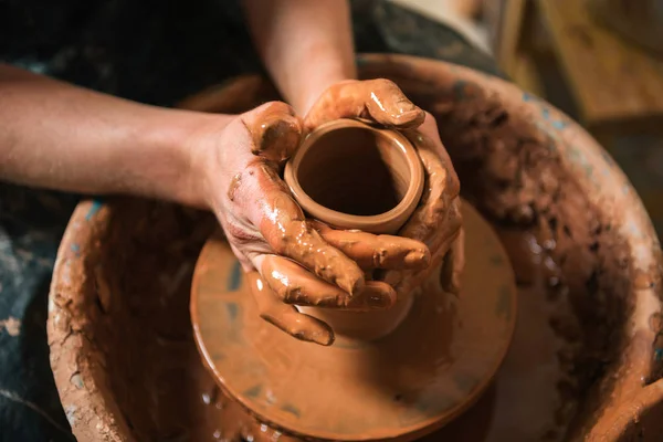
width of the clay pot near x=357, y=199	7 cm
required jaw opening for the pot rim	8 cm
far object the clay pot near x=357, y=199 vs the pot rim	The clay pot
